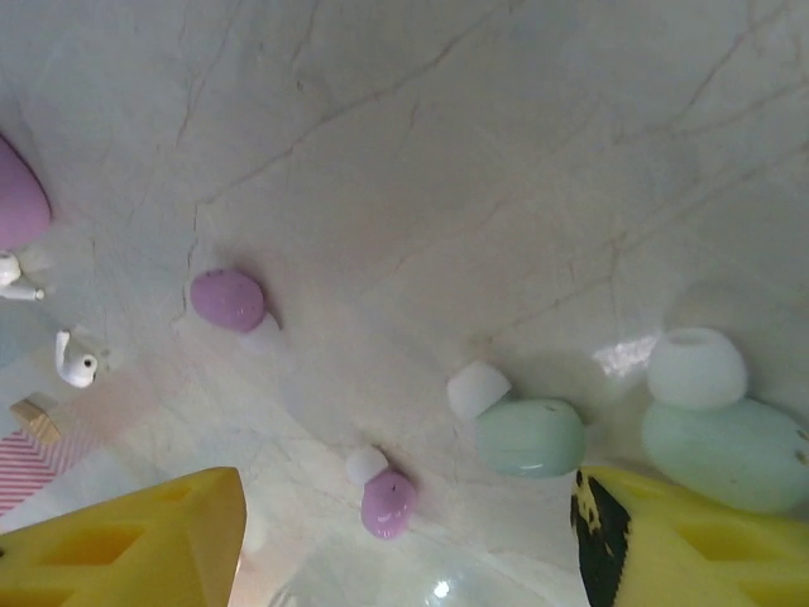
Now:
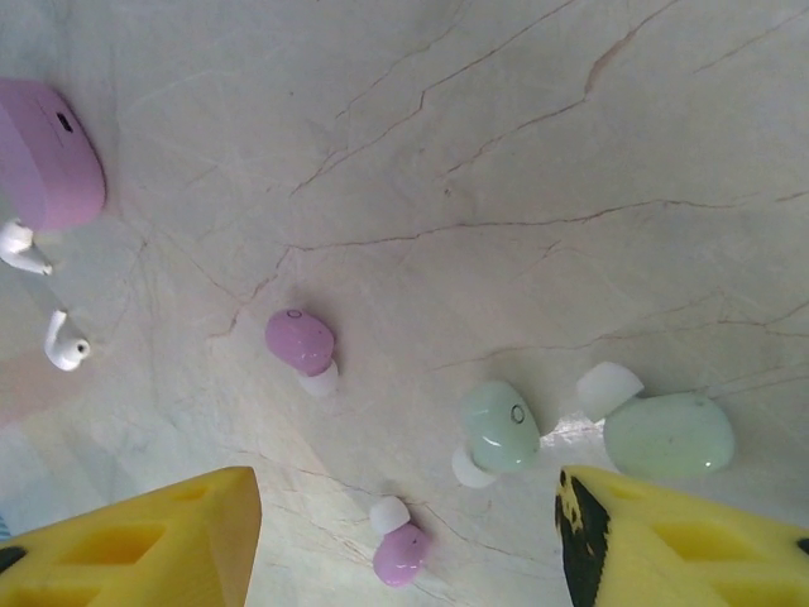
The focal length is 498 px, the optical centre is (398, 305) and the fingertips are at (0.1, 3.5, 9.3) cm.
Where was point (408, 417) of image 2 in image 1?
[353, 356]
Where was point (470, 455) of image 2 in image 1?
[420, 384]
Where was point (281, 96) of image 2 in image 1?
[130, 36]
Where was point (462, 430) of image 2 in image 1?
[403, 357]
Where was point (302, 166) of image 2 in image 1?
[174, 109]
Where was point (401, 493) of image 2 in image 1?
[375, 441]
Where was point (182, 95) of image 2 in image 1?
[59, 71]
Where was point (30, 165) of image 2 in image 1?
out of view
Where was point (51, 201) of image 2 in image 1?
[8, 223]
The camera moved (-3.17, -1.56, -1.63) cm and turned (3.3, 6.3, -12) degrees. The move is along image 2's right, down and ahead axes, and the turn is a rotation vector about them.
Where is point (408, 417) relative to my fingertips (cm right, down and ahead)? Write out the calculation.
Same point in image 1: (353, 356)
Lens distortion: small
Corrected for the turn = (353, 356) rotated by (-3.3, -6.3, 12) degrees = (284, 370)
Parallax in x = 284 − 408 = -124 px
Pixels from centre = 284 − 398 = -114 px
Depth = (focal length × move right − pixels from centre × move ahead) / parallax = (498 × (-3.17) − (-114) × (-1.63)) / (-124) = (-1578.66 − 185.82) / (-124) = -1764.48 / (-124) = 14.2 cm
Right of the camera = (x − centre x) × depth / focal length = (408 − 398) × 14.2 / 498 = 0.3 cm
Down from the camera = (y − centre y) × depth / focal length = (417 − 305) × 14.2 / 498 = 3.2 cm
From the fingertips = (right, down, depth) − fingertips = (0.3, 3.2, 14.2) − (0.1, 3.5, 9.3) = (0.2, -0.3, 4.9) cm
Between the fingers? no
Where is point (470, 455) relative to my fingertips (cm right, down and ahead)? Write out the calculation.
Same point in image 1: (420, 384)
Lens distortion: small
Corrected for the turn = (420, 384) rotated by (-3.3, -6.3, 12) degrees = (345, 411)
Parallax in x = 345 − 470 = -125 px
Pixels from centre = 345 − 398 = -53 px
Depth = (focal length × move right − pixels from centre × move ahead) / parallax = (498 × (-3.17) − (-53) × (-1.63)) / (-125) = (-1578.66 − 86.39) / (-125) = -1665.05 / (-125) = 13.3 cm
Right of the camera = (x − centre x) × depth / focal length = (470 − 398) × 13.3 / 498 = 1.9 cm
Down from the camera = (y − centre y) × depth / focal length = (455 − 305) × 13.3 / 498 = 4.0 cm
From the fingertips = (right, down, depth) − fingertips = (1.9, 4.0, 13.3) − (0.1, 3.5, 9.3) = (1.8, 0.5, 4.0) cm
Between the fingers? no
